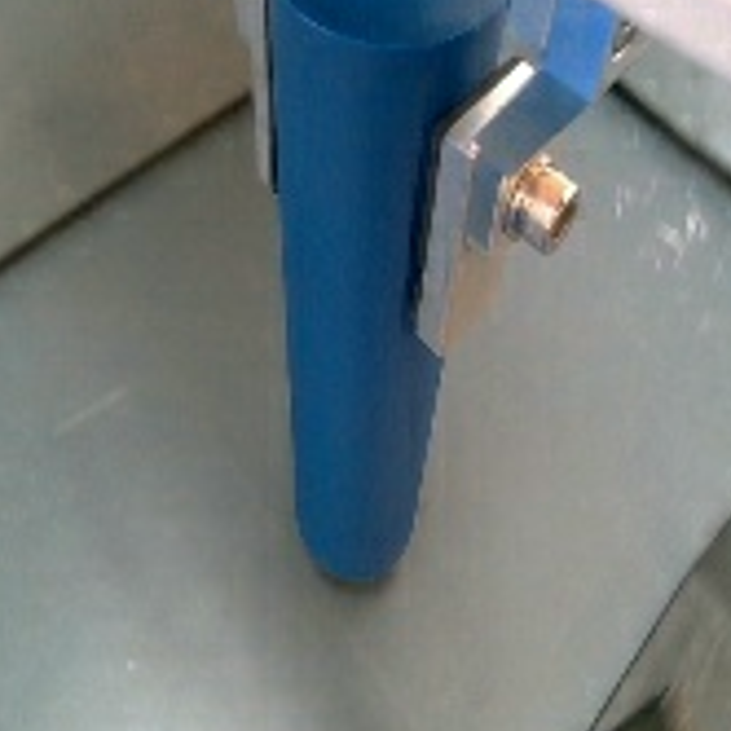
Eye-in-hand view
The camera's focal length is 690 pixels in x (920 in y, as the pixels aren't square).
Is the tall slim blue cylinder located at (350,328) less than 30cm away from where the picture was taken? True or false?
Answer:
True.
How far away from the viewer does the spot at pixel (116,671) sit in centimeters? Digits only.
Answer:
21.9
How far away from the viewer does the spot at pixel (548,350) sit in centimeters? Digits only.
Answer:
29.0
What distance separates the spot at pixel (372,605) from the camera in centimeters? Digits only.
Answer:
23.7
